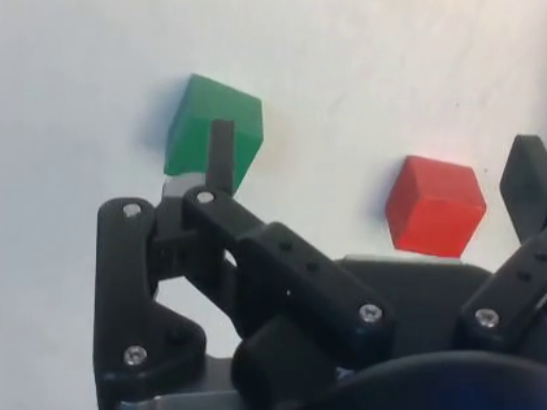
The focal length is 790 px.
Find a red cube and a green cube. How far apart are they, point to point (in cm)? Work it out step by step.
Red cube: pixel (435, 206), depth ~ 53.3 cm
Green cube: pixel (208, 101), depth ~ 49.7 cm
Offset in the image plane ~ 16.3 cm
Depth offset = 53.3 - 49.7 = 3.6 cm
Distance = sqrt(offset in the image plane**2 + depth offset**2) = sqrt(16.3**2 + 3.6**2) = 16.7 cm
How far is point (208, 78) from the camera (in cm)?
51.9
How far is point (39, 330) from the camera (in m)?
0.670
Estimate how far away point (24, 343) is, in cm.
67.9
